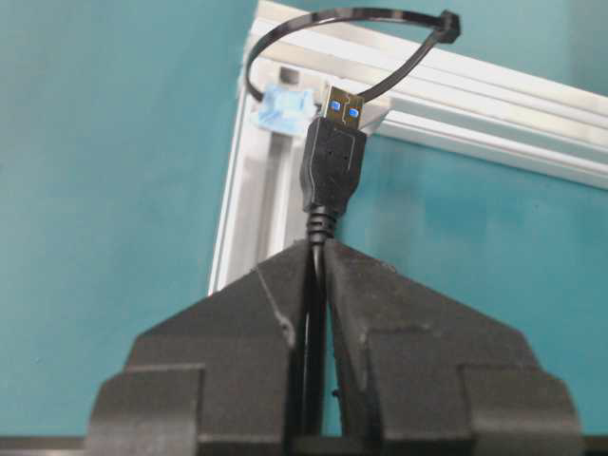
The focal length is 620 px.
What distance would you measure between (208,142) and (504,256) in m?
0.132

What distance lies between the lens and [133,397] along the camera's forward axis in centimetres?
6.9

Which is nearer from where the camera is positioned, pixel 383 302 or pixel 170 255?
pixel 383 302

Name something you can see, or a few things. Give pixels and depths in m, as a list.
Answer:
- metal-tipped plug (334, 142): 0.163 m

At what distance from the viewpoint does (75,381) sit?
195 mm

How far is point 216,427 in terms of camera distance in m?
0.065

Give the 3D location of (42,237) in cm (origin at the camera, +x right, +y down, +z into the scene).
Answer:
(-8.7, 0.1, 20.7)

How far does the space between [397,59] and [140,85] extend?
0.330 ft

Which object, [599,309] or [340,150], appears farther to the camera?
[599,309]

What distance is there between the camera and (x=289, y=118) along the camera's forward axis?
0.697 feet

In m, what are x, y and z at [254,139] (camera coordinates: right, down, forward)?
(-0.016, -0.033, 0.212)

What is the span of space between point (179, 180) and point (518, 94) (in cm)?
14.2

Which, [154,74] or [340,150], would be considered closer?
[340,150]

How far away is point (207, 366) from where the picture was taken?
2.87 inches

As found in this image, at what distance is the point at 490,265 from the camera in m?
0.257

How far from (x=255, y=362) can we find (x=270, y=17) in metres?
0.186

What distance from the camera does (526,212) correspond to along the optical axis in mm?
272

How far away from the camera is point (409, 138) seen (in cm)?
26.2
